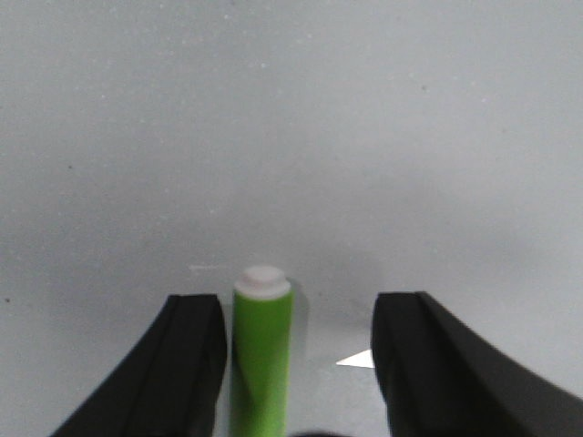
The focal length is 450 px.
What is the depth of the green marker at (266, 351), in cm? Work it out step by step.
Real span: about 1.5 cm
Edge pixels: (232, 350), (288, 352)
Span in pixels = sqrt((288 - 232)^2 + (352 - 350)^2) = 56 px
Depth = focal length * real span / span in pixels = 450 * 1.5 / 56 = 12.1 cm
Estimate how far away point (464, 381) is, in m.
0.079
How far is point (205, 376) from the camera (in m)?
0.090
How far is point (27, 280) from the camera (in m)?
0.130
